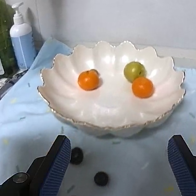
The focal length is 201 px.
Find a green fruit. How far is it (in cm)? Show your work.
Pixel: (134, 71)
Edges: (124, 75), (143, 66)
Span in pixels = √((143 - 124)² + (75 - 66)²) = 21 px
Actual span ≈ 4.9 cm
Distance from the camera = focal length · actual span / span in pixels = 201 · 4.9 / 21 = 46.9 cm
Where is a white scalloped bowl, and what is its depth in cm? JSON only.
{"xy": [64, 104], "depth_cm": 38.9}
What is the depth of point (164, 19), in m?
0.468
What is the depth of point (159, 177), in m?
0.278
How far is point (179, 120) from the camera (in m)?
0.377
